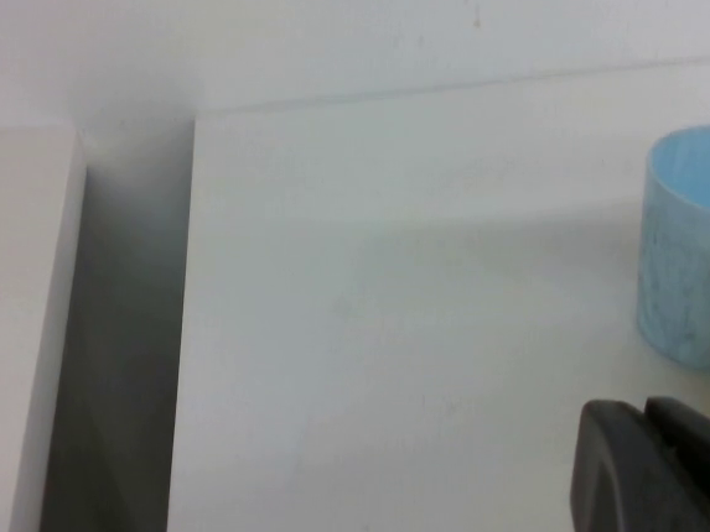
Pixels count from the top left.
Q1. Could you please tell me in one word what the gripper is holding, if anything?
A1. Nothing

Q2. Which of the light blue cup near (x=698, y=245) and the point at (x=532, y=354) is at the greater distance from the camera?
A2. The point at (x=532, y=354) is further.

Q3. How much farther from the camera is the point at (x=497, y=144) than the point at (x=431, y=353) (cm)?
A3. Estimated 16.2 centimeters.

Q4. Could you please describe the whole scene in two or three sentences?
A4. A plain white surface fills most of the view, with a pale wall behind it and a dark gap separating it from another white surface on the left. A light blue, cup-like container is partly visible at the right edge. Dark gripper fingers show in the lower right corner.

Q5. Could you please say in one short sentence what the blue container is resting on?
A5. The blue container is on the white surface.

